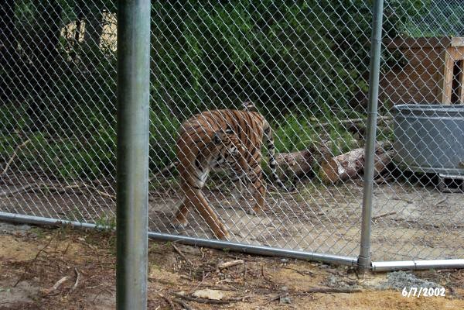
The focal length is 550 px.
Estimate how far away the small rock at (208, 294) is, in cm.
364.3
